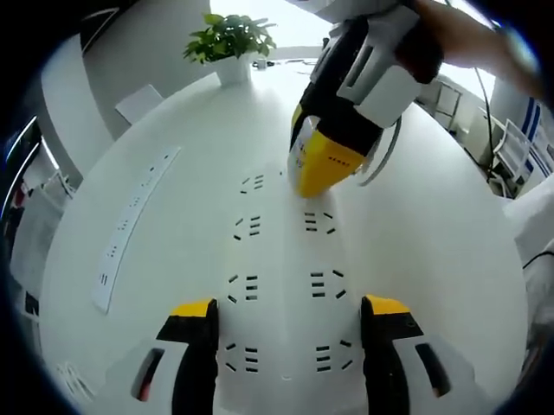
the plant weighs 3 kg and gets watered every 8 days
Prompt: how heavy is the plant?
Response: 3 kg

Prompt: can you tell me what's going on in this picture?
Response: a fisheye view over a white table shows a long white strip with dark slots between two yellow-tipped gripper fingers, with another yellow-tipped device above it and a potted plant at the back.

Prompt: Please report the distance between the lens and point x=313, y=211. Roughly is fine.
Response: 132 mm

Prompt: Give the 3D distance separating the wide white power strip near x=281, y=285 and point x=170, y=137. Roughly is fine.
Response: 400 mm

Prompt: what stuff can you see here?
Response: white table, slotted white strips, potted plant, yellow-tipped grippers, cable, chairs

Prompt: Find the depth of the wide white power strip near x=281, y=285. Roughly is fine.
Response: 96 mm

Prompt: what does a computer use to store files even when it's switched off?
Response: a hard drive or ssd

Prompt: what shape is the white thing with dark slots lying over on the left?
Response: long thin rectangle

